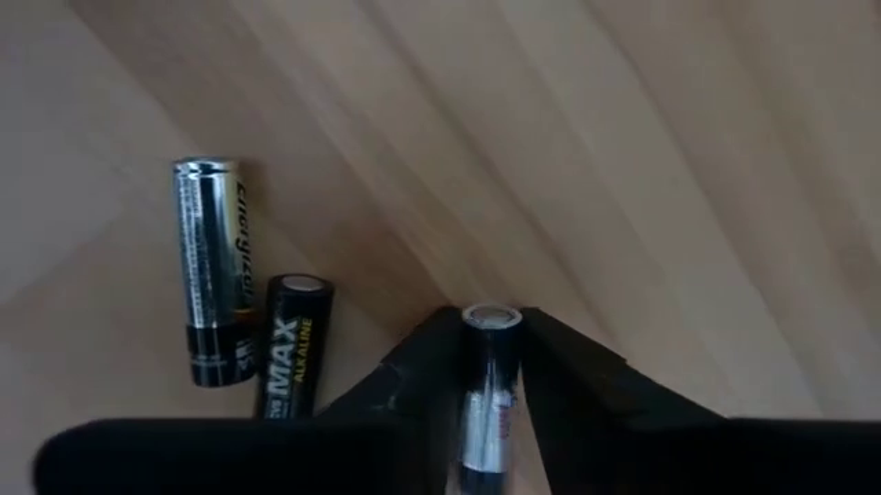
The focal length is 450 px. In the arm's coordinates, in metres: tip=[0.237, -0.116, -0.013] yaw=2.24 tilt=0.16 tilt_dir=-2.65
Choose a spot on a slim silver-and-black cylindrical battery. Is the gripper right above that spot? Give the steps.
Slim silver-and-black cylindrical battery: pixel (489, 400)
Where the gripper would land: (487, 326)
Gap right in the picture ≈ -0.002 m
Gap up in the picture ≈ -0.012 m
Picture right, in the arm's axes = (cos(yaw), sin(yaw)) = (cos(2.24), sin(2.24)) = (-0.620, 0.784)
Picture up, in the arm's axes = (-sin(yaw), cos(yaw)) = (-0.784, -0.620)
Move = gap right × picture right + gap up × picture up = -0.002 × (-0.620, 0.784) + (-0.012) × (-0.784, -0.620) = (0.011, 0.006) m
Goal = tip + move = (0.237, -0.116) + (0.011, 0.006) = (0.248, -0.110) m
Distance to move = √(0.011² + 0.006²) = 0.013 m
Lined up (within 0.02 m)? 0.013 < 0.02, so yes
